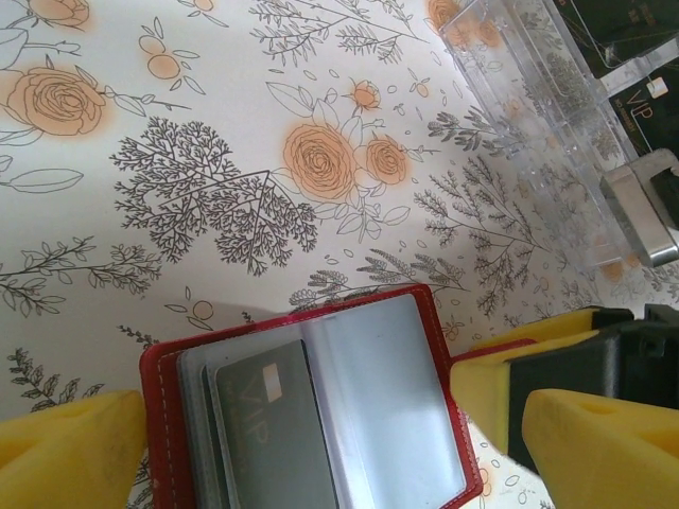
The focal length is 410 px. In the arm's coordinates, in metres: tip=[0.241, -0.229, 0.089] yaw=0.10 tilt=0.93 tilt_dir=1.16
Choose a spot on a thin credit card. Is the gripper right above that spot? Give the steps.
Thin credit card: at (265, 389)
Spot straight below the gripper: (255, 402)
Offset right in the picture ≈ 0.004 m
Offset up in the picture ≈ 0.005 m
Picture right, in the arm's axes = (cos(yaw), sin(yaw)) = (cos(0.10), sin(0.10)) = (0.995, 0.100)
Picture up, in the arm's axes = (-sin(yaw), cos(yaw)) = (-0.100, 0.995)
Move = offset right * picture right + offset up * picture up = 0.004 * (0.995, 0.100) + 0.005 * (-0.100, 0.995) = (0.003, 0.005) m
Goal = tip + move = (0.241, -0.229) + (0.003, 0.005) = (0.244, -0.224) m
Distance to move = sqrt(0.003^2 + 0.005^2) = 0.006 m
Lined up (within 0.02 m)? 0.006 < 0.02, so yes
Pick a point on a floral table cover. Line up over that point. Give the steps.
Floral table cover: at (220, 163)
Spot straight below the gripper: (255, 402)
Offset right in the picture ≈ -0.017 m
Offset up in the picture ≈ 0.094 m
Picture right, in the arm's axes = (cos(yaw), sin(yaw)) = (cos(0.10), sin(0.10)) = (0.995, 0.100)
Picture up, in the arm's axes = (-sin(yaw), cos(yaw)) = (-0.100, 0.995)
Move = offset right * picture right + offset up * picture up = -0.017 * (0.995, 0.100) + 0.094 * (-0.100, 0.995) = (-0.026, 0.092) m
Goal = tip + move = (0.241, -0.229) + (-0.026, 0.092) = (0.215, -0.137) m
Distance to move = sqrt((-0.026)^2 + 0.092^2) = 0.096 m
Lined up before moving (within 0.02 m)? 0.096 >= 0.02, so no
